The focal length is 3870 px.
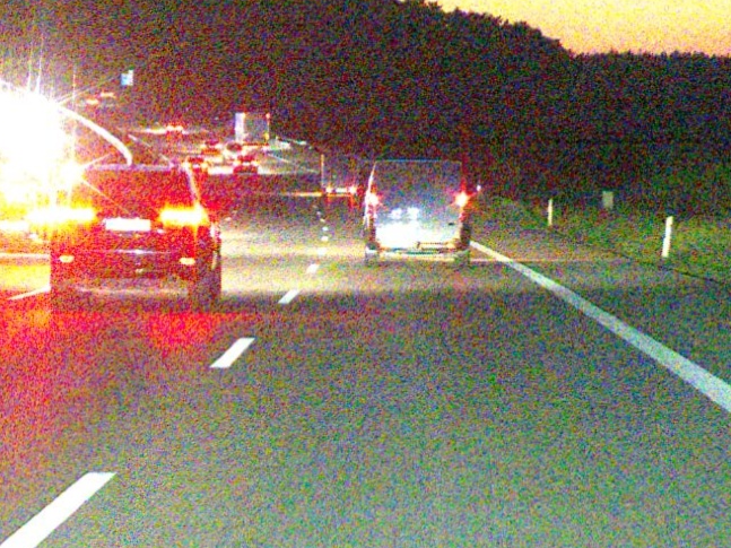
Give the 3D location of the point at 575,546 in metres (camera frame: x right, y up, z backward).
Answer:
(0.88, -1.13, -16.13)

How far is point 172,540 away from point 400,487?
318 cm

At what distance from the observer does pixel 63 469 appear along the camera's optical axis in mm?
19941

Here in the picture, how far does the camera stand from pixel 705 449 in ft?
72.7

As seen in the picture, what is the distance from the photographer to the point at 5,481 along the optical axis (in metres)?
19.0

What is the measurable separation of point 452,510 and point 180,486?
172 cm

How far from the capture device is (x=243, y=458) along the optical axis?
20.9 m

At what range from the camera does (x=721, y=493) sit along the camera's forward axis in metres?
18.8

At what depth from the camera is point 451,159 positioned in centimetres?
6972

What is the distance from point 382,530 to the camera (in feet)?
55.3

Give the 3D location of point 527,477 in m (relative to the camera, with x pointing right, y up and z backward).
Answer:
(0.82, -1.02, -19.53)

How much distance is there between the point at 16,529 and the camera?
16603mm

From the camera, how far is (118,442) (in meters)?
22.1

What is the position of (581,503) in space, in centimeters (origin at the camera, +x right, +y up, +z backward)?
(102, -107, -1822)
